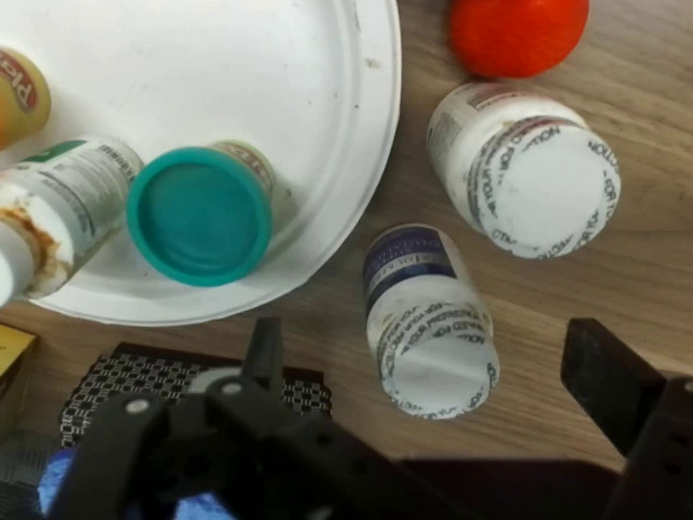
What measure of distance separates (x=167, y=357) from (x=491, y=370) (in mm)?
163

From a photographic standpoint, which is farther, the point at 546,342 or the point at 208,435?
the point at 546,342

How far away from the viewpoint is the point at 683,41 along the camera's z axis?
0.212 meters

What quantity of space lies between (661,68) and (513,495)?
0.198 metres

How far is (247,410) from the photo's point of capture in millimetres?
106

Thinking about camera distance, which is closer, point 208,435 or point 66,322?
point 208,435

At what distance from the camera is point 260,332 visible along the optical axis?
142mm

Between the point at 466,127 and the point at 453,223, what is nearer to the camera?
the point at 466,127

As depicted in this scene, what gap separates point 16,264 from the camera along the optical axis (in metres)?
0.149

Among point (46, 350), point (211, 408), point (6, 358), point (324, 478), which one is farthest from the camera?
point (46, 350)

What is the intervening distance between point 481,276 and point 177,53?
0.547 ft

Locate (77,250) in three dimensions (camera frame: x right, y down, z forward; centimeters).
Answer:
(-8.8, -0.3, 17.0)

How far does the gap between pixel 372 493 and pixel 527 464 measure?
0.034 meters

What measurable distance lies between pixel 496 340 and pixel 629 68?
134mm

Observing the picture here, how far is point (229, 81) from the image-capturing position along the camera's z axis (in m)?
0.216

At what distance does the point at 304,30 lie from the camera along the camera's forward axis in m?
0.207

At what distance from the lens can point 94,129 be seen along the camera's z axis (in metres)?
0.224

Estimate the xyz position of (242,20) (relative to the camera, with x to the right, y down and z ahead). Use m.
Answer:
(-0.041, -0.093, 0.206)

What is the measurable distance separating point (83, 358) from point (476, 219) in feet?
0.728

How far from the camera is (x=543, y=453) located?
0.995 feet

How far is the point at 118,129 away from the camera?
0.224 metres

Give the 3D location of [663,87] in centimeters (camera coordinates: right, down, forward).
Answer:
(12.8, -7.0, 22.0)

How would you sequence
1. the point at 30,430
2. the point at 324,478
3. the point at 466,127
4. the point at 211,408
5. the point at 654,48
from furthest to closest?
1. the point at 30,430
2. the point at 654,48
3. the point at 466,127
4. the point at 211,408
5. the point at 324,478
